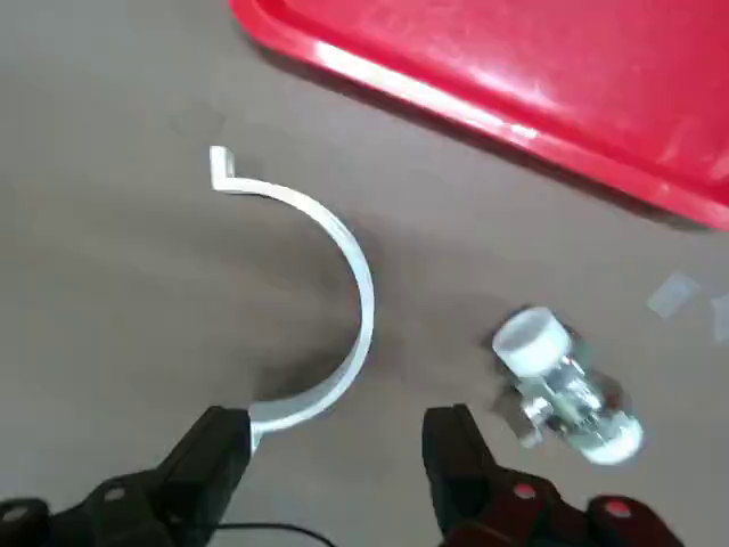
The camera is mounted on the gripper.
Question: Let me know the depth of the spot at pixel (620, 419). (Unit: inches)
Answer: I'd estimate 10.2 inches.

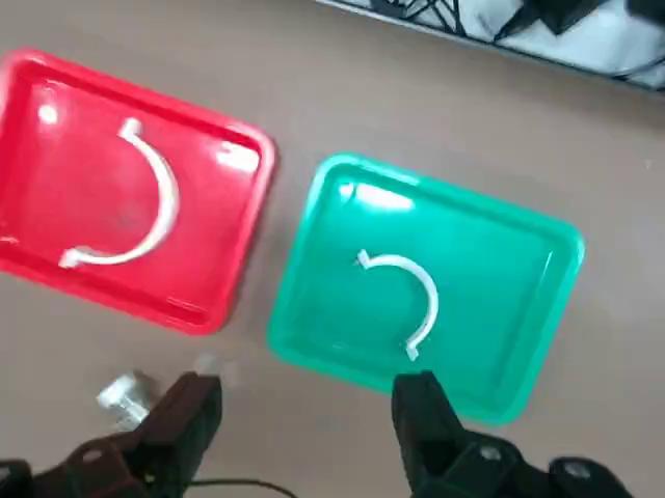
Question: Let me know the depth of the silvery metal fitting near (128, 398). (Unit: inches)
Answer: I'd estimate 19.2 inches.

